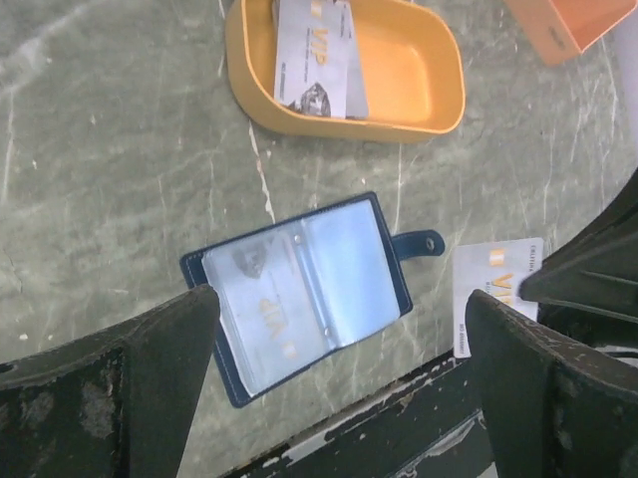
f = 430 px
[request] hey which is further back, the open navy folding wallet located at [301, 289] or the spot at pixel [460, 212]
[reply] The spot at pixel [460, 212].
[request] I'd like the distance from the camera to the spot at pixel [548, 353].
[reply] 8.2 centimetres.
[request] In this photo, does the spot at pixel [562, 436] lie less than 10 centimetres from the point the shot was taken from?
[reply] Yep.
